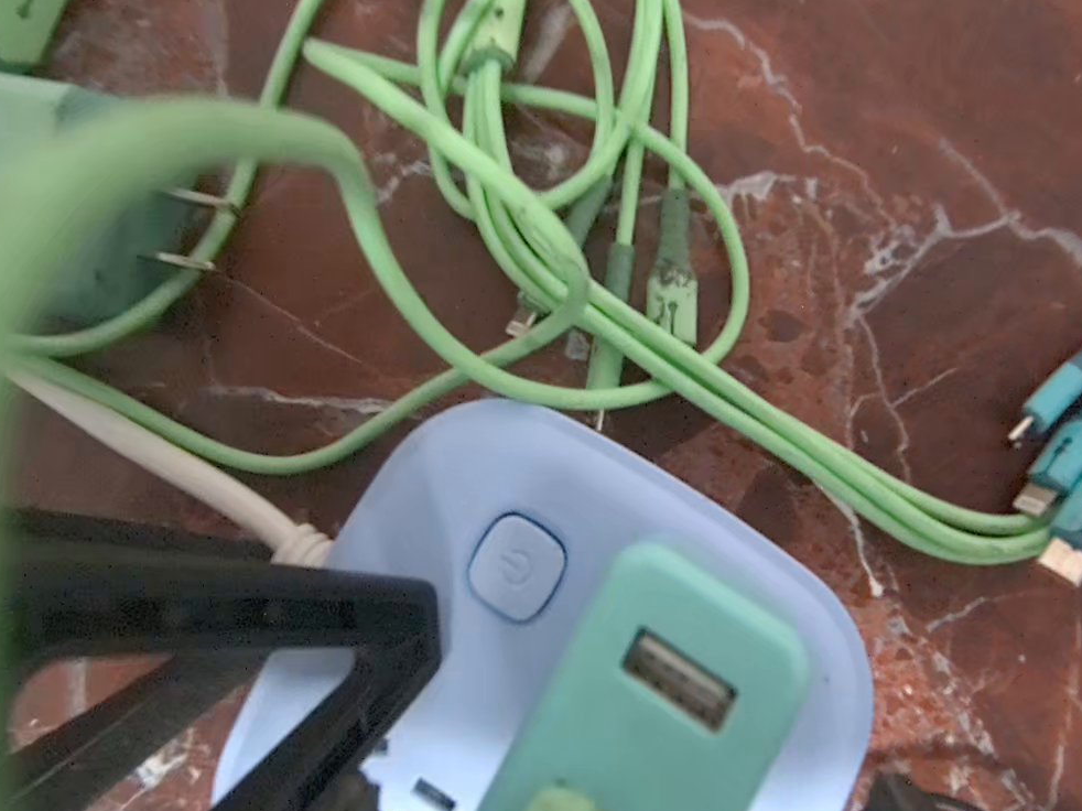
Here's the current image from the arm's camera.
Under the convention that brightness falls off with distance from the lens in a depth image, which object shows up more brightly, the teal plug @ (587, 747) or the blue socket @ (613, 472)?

the teal plug

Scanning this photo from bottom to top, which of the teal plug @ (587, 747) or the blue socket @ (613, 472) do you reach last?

the blue socket

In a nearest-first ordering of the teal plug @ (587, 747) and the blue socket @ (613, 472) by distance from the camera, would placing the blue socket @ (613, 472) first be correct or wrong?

wrong

